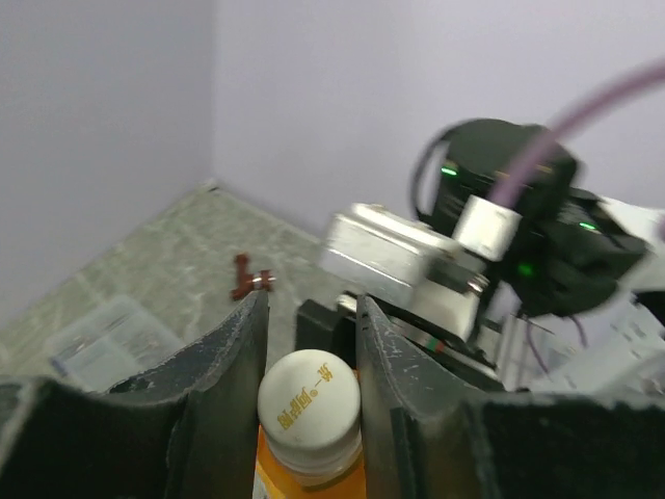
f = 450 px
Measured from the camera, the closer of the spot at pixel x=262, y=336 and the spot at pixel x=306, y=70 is the spot at pixel x=262, y=336.
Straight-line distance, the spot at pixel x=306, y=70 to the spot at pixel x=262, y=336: 743mm.
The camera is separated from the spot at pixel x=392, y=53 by 708mm.
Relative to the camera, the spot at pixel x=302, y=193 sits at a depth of 949mm.
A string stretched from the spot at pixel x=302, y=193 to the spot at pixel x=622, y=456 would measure 931mm.
